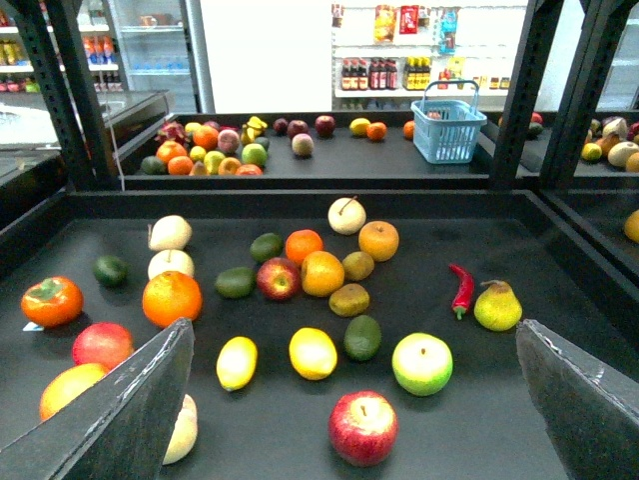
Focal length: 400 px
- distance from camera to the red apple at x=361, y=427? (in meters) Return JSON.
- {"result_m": 0.451}
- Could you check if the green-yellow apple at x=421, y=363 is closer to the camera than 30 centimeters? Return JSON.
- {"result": false}
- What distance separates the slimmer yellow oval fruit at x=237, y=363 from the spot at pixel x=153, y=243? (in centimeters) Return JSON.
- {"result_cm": 42.3}
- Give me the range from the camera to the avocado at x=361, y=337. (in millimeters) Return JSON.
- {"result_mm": 606}
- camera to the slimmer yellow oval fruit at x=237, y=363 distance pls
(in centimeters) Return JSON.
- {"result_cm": 56.3}
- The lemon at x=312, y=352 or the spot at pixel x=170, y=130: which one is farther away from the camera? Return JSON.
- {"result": "spot at pixel x=170, y=130"}
